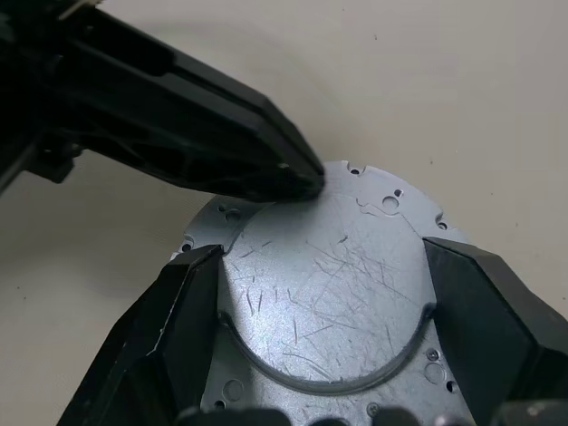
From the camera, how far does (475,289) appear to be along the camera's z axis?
0.246ft

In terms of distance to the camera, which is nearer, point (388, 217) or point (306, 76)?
point (388, 217)

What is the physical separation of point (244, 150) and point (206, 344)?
0.047 meters

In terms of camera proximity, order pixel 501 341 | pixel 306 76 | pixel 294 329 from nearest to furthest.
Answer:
pixel 501 341
pixel 294 329
pixel 306 76

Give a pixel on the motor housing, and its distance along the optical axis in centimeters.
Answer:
(355, 223), 10.3 centimeters

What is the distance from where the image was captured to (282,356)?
8.8cm

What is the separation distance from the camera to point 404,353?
0.088m

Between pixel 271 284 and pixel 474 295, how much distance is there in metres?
0.048

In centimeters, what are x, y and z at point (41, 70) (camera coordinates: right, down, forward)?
(-4.8, -2.8, 7.0)

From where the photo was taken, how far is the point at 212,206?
10.9 cm

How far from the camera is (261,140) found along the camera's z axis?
3.16 inches

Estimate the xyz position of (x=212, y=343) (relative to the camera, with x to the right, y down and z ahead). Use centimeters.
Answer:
(-1.8, 3.3, 8.9)

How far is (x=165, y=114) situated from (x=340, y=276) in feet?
0.196

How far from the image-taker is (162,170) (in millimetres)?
96

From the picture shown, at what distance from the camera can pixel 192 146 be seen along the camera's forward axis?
0.078 meters

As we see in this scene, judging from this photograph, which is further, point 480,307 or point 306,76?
point 306,76

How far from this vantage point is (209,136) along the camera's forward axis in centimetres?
7.8

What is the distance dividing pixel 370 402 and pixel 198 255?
0.054m
